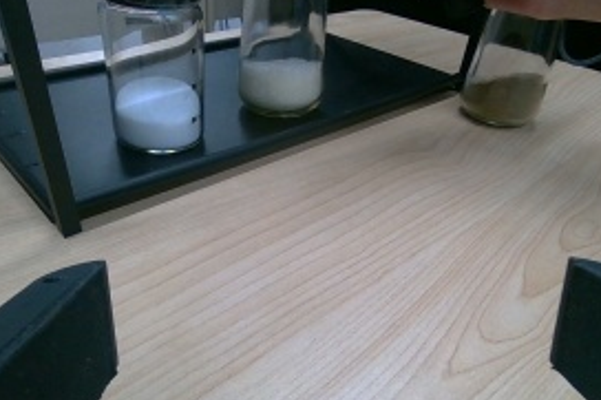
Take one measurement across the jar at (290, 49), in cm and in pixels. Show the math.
Physical span ≈ 6.0 cm
Opposite edges: (242, 47), (324, 52)
Span in pixels = √((324 - 242)² + (52 - 47)²) = 82 px
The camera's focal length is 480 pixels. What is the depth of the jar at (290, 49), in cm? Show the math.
Distance = focal length · physical span / span in pixels = 480 · 6.0 / 82 = 35.1 cm
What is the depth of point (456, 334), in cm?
21.5
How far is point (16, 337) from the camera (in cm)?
6.5
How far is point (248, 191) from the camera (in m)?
0.301
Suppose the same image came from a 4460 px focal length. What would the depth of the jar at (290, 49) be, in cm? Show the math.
Distance = focal length · physical span / span in pixels = 4460 · 6.0 / 82 = 326.3 cm
